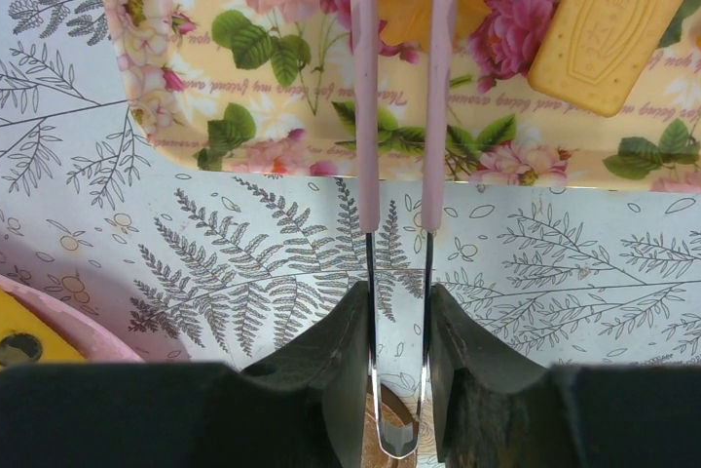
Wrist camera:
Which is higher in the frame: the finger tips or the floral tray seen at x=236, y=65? The floral tray seen at x=236, y=65 is higher in the frame.
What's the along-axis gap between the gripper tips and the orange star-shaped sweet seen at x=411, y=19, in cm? The orange star-shaped sweet seen at x=411, y=19: 6.9 centimetres.
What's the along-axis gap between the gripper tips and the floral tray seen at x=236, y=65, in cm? The floral tray seen at x=236, y=65: 6.9 centimetres.
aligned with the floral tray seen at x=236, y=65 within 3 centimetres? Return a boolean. False
